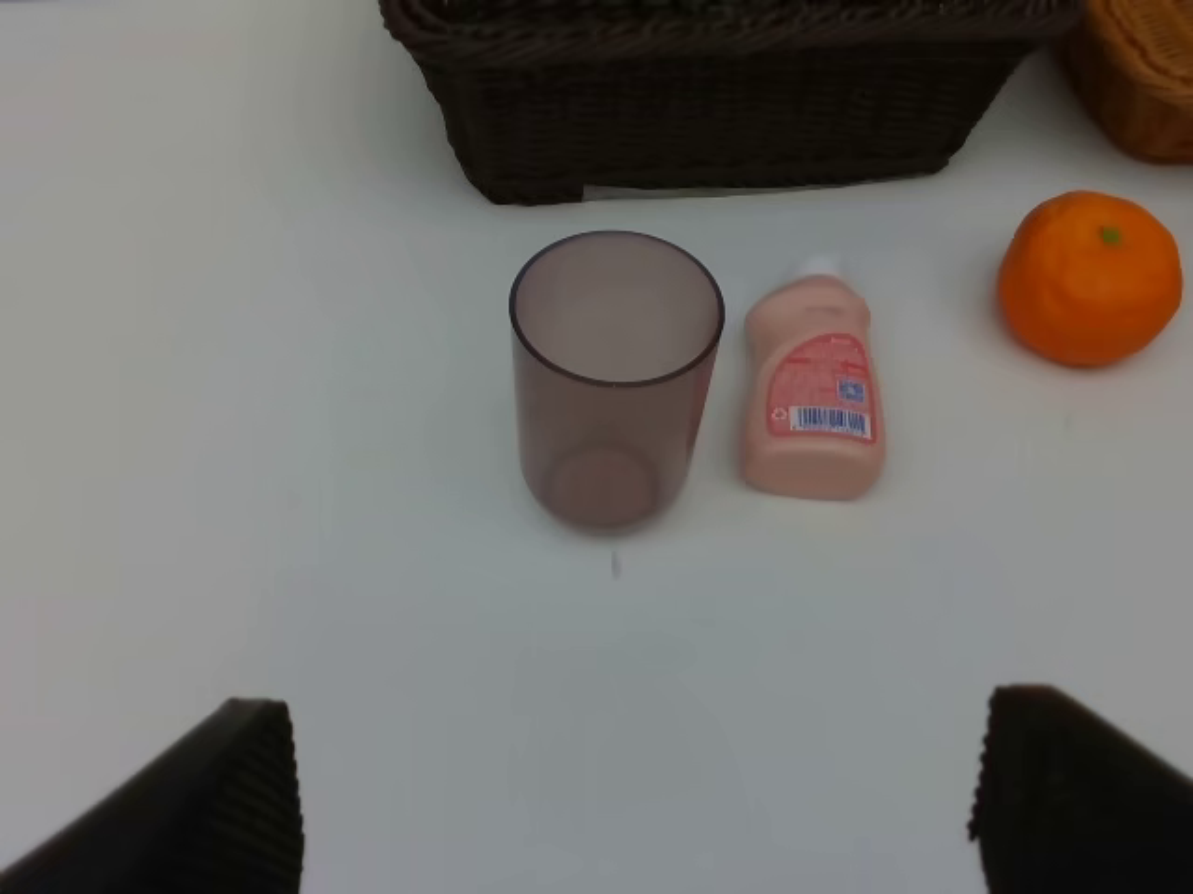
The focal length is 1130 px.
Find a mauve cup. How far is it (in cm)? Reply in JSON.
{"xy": [616, 311], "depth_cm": 37.5}
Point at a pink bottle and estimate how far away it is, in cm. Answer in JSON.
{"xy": [813, 438], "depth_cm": 41.5}
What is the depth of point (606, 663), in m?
0.390
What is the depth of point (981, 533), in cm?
43.1
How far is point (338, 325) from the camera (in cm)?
47.8
